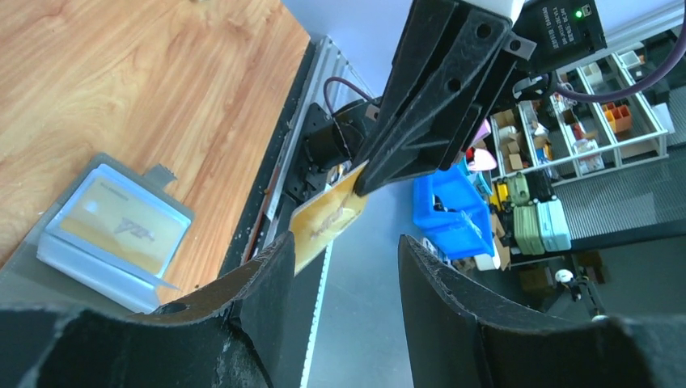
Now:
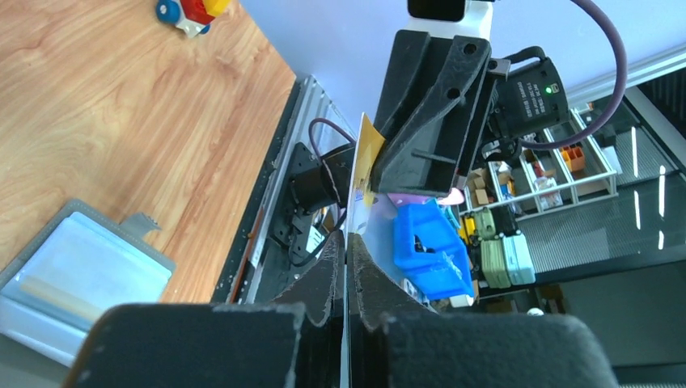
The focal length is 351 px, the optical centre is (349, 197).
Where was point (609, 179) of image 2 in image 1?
[659, 139]
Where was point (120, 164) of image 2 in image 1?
[140, 122]
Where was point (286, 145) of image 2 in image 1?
[301, 106]
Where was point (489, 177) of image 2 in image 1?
[524, 141]
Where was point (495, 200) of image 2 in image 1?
[530, 165]
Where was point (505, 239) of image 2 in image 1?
[539, 205]
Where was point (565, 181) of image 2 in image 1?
[607, 143]
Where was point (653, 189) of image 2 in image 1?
out of view
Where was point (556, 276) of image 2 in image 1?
[594, 243]
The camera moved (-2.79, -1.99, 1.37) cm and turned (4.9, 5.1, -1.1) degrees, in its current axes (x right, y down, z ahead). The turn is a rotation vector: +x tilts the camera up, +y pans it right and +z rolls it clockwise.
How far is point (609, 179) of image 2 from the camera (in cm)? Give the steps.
Match in image 1: (659, 139)
Lens distortion: small
Corrected for the turn = (659, 139) rotated by (-4.9, -5.1, 1.1) degrees = (606, 178)
Disparity in x = 606 - 609 = -3 px, too small to triangulate
Depth ≈ 421.6 cm
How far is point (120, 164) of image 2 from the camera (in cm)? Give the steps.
Match in image 1: (140, 122)
Lens distortion: small
Corrected for the turn = (140, 122) rotated by (-4.9, -5.1, 1.1) degrees = (100, 145)
Disparity in x = 100 - 120 = -20 px
Pixels from centre = 100 - 349 = -249 px
Depth = (focal length * move right - pixels from centre * move ahead) / disparity = (351 * (-2.79) - (-249) * 1.37) / (-20) = (-979.29 - (-341.13)) / (-20) = -638.16 / (-20) = 31.9 cm
